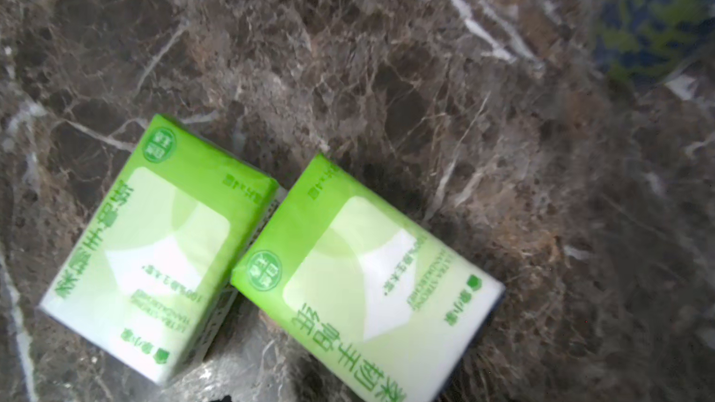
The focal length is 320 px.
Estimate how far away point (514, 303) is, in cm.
12.0
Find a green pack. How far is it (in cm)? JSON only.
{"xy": [383, 302], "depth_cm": 9.5}
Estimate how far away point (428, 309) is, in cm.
9.4
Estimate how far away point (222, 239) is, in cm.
10.3
